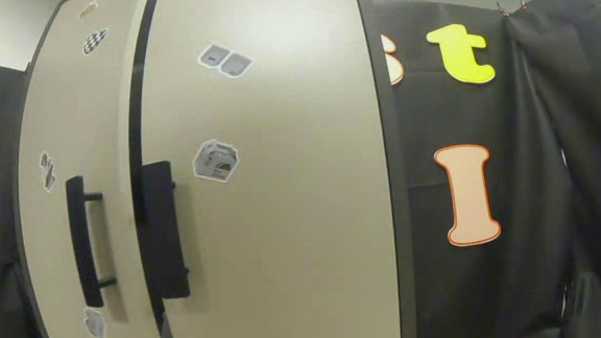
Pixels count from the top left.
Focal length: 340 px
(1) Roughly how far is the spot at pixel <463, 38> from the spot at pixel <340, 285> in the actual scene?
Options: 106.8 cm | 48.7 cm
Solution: 106.8 cm
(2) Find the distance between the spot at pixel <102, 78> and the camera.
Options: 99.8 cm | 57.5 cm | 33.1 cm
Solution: 33.1 cm
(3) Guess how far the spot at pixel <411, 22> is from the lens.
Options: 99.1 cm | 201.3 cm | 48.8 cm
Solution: 99.1 cm
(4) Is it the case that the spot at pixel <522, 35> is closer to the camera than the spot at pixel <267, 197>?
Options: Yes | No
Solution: No
